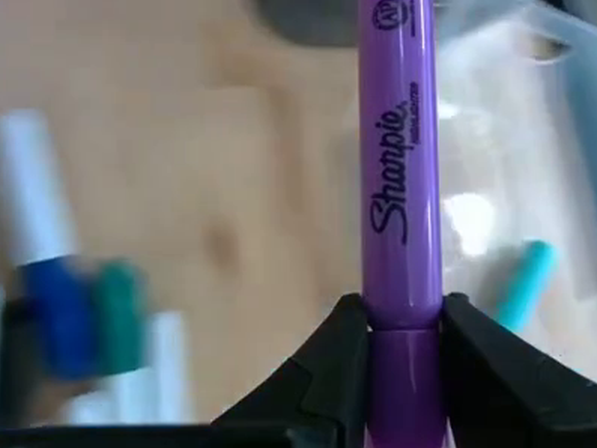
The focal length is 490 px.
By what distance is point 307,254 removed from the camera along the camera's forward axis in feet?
0.743

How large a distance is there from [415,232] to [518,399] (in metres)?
0.041

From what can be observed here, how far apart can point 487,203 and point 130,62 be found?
20.3 cm

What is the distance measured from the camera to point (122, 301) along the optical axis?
181mm

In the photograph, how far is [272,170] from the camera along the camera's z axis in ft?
0.742

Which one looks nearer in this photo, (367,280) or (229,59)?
(367,280)

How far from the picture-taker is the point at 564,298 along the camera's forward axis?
306mm

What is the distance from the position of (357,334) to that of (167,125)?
149 mm

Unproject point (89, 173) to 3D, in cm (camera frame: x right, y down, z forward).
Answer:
(-7.5, -1.8, 19.1)

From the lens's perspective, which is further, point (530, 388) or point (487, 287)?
point (487, 287)

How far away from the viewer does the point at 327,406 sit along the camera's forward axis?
62mm

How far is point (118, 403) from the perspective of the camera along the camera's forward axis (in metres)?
0.168

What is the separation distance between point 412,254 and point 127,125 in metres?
0.143

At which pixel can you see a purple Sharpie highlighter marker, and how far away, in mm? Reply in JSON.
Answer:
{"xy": [397, 197], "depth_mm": 98}

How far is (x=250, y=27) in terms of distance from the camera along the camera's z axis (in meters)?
0.234

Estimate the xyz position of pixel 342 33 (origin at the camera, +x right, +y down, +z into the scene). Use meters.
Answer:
(0.022, -0.093, 0.244)

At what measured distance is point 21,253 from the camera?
0.169 metres

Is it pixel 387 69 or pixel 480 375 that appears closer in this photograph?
pixel 480 375
